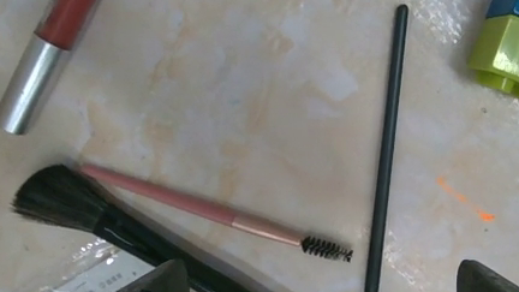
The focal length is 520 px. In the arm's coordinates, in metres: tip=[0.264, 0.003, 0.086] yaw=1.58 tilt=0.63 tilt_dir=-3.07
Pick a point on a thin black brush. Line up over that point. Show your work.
Thin black brush: at (58, 200)
Spot straight below the gripper: (333, 206)
Error right in the image ≈ -0.111 m
Error up in the image ≈ 0.005 m
Image right, in the arm's axes = (cos(yaw), sin(yaw)) = (cos(1.58), sin(1.58)) = (-0.009, 1.000)
Image up, in the arm's axes = (-sin(yaw), cos(yaw)) = (-1.000, -0.009)
Move = error right × image right + error up × image up = -0.111 × (-0.009, 1.000) + 0.005 × (-1.000, -0.009) = (-0.004, -0.111) m
New position = tip + move = (0.264, 0.003) + (-0.004, -0.111) = (0.260, -0.108) m
Distance to move = √((-0.004)² + (-0.111)²) = 0.111 m
Lined up before the move (within 0.02 m)? 0.111 ≥ 0.02, so no
